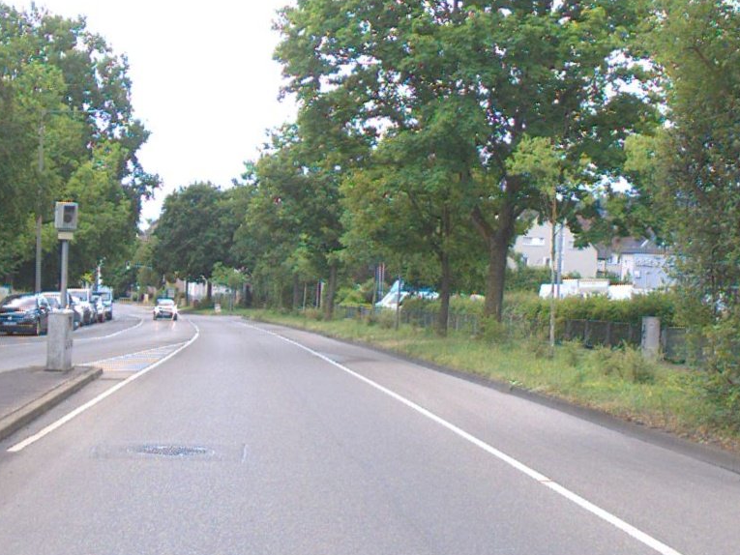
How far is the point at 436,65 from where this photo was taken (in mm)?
42145

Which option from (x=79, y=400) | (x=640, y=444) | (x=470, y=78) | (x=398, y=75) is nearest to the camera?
(x=640, y=444)

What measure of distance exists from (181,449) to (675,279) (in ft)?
21.5

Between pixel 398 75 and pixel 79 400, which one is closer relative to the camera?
pixel 79 400

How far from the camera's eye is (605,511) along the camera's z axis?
37.5 feet

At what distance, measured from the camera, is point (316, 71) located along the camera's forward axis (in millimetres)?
45246

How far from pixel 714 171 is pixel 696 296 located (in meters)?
1.80

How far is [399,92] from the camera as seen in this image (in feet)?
160

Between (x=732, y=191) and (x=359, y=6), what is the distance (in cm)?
2515

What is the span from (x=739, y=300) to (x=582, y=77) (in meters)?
23.4

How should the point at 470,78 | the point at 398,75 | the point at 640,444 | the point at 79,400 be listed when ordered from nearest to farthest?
the point at 640,444 → the point at 79,400 → the point at 470,78 → the point at 398,75

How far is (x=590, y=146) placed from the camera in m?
40.2

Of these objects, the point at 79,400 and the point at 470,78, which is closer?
the point at 79,400

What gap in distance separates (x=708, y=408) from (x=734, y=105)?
11.5ft

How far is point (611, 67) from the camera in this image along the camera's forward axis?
39326 millimetres

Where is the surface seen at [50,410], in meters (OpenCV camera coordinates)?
(-3.96, 1.58, 19.21)

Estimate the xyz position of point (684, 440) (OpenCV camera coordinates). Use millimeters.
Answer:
(3330, 1647, 16718)

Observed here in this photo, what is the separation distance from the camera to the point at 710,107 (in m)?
16.5

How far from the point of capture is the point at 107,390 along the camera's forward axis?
916 inches

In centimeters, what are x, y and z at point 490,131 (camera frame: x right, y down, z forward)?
(292, -337, 3794)

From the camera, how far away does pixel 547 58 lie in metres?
43.4

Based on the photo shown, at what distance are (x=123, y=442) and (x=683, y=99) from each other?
6898 mm
